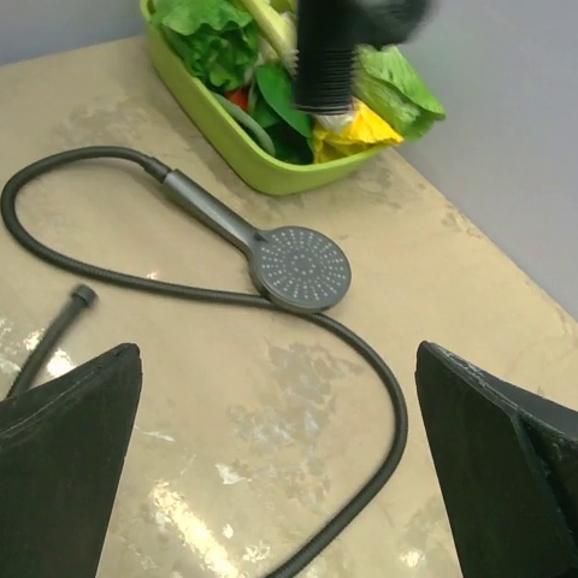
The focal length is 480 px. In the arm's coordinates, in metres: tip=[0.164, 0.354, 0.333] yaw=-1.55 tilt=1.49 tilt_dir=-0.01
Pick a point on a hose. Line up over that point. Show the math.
Hose: pixel (324, 536)
Going straight down, the gripper lands at: (153, 520)
Gap right in the image ≈ 0.155 m
Gap up in the image ≈ -0.005 m
Image right, in the arm's axes = (cos(yaw), sin(yaw)) = (cos(-1.55), sin(-1.55)) = (0.021, -1.000)
Image up, in the arm's axes = (-sin(yaw), cos(yaw)) = (1.000, 0.021)
Move = gap right · image right + gap up · image up = 0.155 · (0.021, -1.000) + (-0.005) · (1.000, 0.021) = (-0.002, -0.155) m
New position = tip + move = (0.164, 0.354) + (-0.002, -0.155) = (0.162, 0.199) m
Length of the move = √((-0.002)² + (-0.155)²) = 0.155 m
Already lined up (within 0.02 m)? 0.155 ≥ 0.02, so no
